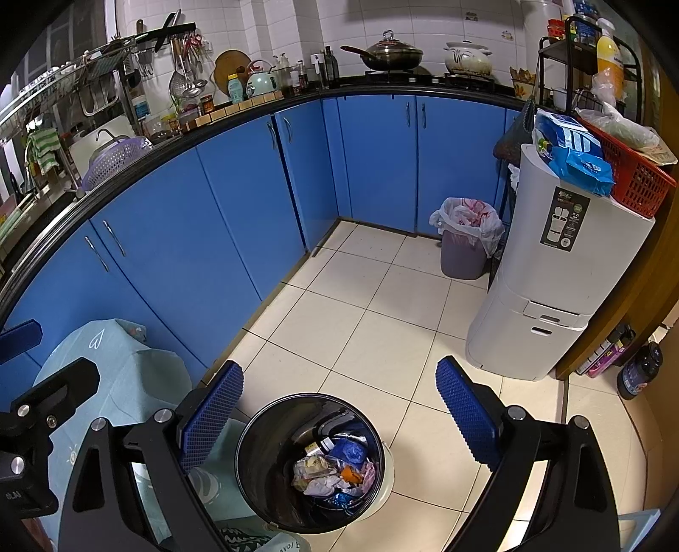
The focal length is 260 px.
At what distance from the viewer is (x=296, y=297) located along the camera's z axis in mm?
1164

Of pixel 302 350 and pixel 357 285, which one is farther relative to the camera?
pixel 357 285

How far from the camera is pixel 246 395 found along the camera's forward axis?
857 millimetres

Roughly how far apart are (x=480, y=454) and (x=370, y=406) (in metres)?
0.79

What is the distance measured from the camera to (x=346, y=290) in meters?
1.16

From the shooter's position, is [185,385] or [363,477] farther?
[363,477]

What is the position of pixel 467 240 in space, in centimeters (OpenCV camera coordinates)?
(51.1, -19.2, 93.9)

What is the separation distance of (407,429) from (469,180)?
1028 millimetres

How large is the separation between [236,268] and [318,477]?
2.478 ft

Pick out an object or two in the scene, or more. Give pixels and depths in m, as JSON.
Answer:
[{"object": "black round bin", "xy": [263, 442], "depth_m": 0.390}, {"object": "white appliance", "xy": [548, 272], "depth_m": 0.454}, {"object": "lined purple bin", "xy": [465, 238], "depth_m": 0.940}]

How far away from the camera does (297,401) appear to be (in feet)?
1.26

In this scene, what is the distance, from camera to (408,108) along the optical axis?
34.44 inches

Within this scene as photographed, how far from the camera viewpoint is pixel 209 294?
2.720ft

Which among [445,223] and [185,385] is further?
[445,223]

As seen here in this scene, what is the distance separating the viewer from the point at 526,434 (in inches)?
2.12

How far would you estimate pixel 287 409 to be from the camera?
0.40 metres

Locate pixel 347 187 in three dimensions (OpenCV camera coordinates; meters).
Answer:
(0.047, -0.548, 1.345)

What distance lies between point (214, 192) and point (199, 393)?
809 mm
